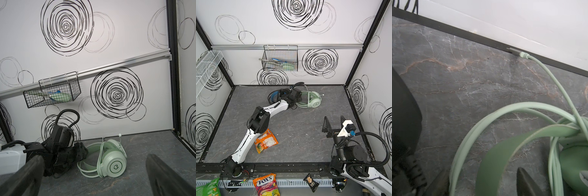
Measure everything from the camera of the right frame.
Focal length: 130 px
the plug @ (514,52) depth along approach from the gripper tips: 19.0 centimetres
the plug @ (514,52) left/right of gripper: right
